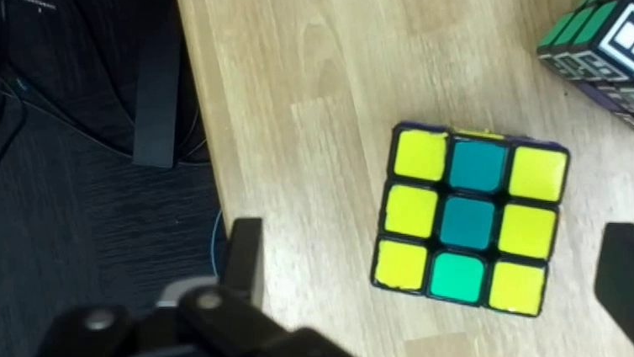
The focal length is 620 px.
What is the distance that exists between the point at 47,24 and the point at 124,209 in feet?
1.10

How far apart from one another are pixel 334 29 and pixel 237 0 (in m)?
0.04

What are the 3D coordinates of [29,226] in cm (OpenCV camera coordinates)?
(-50.3, 8.5, 108.7)

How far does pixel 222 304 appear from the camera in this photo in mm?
115

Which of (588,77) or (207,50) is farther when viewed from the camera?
(207,50)

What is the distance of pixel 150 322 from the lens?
0.383 ft

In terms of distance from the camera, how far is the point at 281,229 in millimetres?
262

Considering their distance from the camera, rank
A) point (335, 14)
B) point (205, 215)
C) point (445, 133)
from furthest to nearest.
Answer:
point (205, 215), point (335, 14), point (445, 133)

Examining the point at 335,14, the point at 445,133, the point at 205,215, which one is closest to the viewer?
the point at 445,133

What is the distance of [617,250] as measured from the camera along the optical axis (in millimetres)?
152

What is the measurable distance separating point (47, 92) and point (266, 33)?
91.5cm

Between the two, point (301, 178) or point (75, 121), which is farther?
point (75, 121)

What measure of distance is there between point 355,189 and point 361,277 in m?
0.04

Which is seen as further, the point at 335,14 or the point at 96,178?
the point at 96,178

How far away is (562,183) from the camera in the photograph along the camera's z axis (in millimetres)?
185

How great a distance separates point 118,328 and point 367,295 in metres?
0.17

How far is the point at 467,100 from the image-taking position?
9.53 inches

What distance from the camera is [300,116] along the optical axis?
0.26m

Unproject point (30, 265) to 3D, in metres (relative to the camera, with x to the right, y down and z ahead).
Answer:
(-0.504, 0.153, 1.094)

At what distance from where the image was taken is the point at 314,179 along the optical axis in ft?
0.84

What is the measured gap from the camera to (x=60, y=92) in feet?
3.44

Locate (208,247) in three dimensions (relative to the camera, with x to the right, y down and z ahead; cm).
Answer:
(-18.2, 11.6, 104.1)

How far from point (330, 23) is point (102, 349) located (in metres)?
0.18
